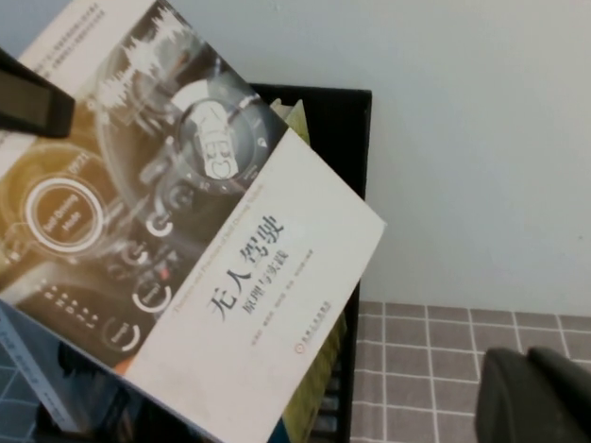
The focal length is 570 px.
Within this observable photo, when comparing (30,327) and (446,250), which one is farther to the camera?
(446,250)

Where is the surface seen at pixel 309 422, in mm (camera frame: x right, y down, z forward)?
(13, 184, 521)

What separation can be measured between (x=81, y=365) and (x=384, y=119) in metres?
0.342

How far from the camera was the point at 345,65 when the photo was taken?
0.516m

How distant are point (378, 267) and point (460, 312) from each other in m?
0.113

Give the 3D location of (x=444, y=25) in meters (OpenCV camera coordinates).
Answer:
(0.123, -0.161, 0.481)

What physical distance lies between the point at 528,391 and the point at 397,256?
21.77 inches

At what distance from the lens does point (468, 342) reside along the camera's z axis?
63.8cm

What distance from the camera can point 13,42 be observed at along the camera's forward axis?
55.3 cm

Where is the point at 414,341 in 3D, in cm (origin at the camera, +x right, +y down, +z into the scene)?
(13.4, 13.5, 64.0)

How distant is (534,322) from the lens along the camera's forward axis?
0.660 meters

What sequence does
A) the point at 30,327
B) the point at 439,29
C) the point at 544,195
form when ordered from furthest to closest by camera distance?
1. the point at 544,195
2. the point at 439,29
3. the point at 30,327

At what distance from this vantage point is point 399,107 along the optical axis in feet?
1.740

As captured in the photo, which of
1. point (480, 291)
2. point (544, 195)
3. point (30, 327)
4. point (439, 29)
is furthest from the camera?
point (480, 291)

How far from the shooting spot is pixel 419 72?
1.671 feet

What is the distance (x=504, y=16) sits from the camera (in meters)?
0.467

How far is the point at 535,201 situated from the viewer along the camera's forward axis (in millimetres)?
575

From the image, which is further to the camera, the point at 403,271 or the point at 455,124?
the point at 403,271

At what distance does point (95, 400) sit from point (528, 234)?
44.9cm

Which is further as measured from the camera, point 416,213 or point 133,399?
point 416,213

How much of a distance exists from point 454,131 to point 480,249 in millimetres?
151

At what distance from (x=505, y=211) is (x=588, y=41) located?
0.590 ft

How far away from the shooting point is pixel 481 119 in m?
0.527
